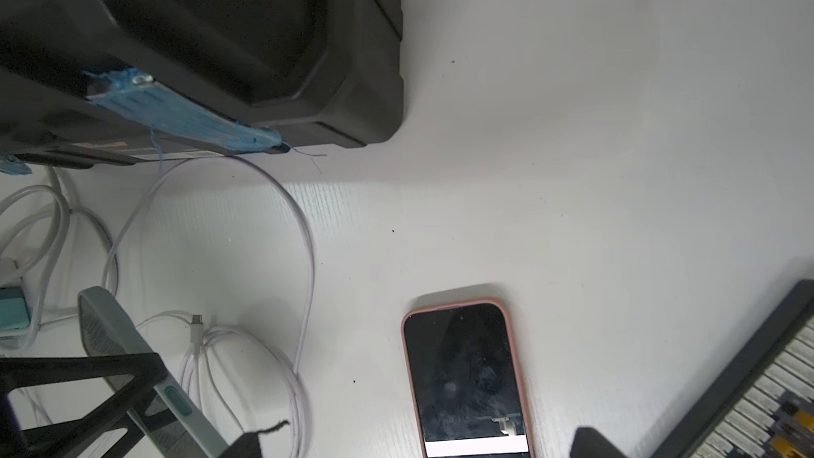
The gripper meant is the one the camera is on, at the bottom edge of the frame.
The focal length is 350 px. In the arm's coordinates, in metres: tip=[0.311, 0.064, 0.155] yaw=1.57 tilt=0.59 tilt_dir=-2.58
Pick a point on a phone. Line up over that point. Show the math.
Phone: pixel (462, 361)
Where the gripper would land: (487, 348)
Error right in the image ≈ -0.016 m
Error up in the image ≈ -0.009 m
Image right, in the arm's axes = (cos(yaw), sin(yaw)) = (cos(1.57), sin(1.57)) = (0.001, 1.000)
Image up, in the arm's axes = (-sin(yaw), cos(yaw)) = (-1.000, 0.001)
Move = error right * image right + error up * image up = -0.016 * (0.001, 1.000) + (-0.009) * (-1.000, 0.001) = (0.009, -0.016) m
Target = tip + move = (0.311, 0.064) + (0.009, -0.016) = (0.320, 0.048) m
Length of the move = sqrt(0.009^2 + (-0.016)^2) = 0.018 m
Lined up already (within 0.02 m)? 0.018 < 0.02, so yes
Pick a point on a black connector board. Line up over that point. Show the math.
Black connector board: pixel (788, 451)
Where the gripper would land: (487, 348)
Error right in the image ≈ 0.142 m
Error up in the image ≈ -0.032 m
Image right, in the arm's axes = (cos(yaw), sin(yaw)) = (cos(1.57), sin(1.57)) = (0.001, 1.000)
Image up, in the arm's axes = (-sin(yaw), cos(yaw)) = (-1.000, 0.001)
Move = error right * image right + error up * image up = 0.142 * (0.001, 1.000) + (-0.032) * (-1.000, 0.001) = (0.032, 0.142) m
Target = tip + move = (0.311, 0.064) + (0.032, 0.142) = (0.343, 0.206) m
Length of the move = sqrt(0.032^2 + 0.142^2) = 0.146 m
Lined up already (within 0.02 m)? 0.146 >= 0.02, so no
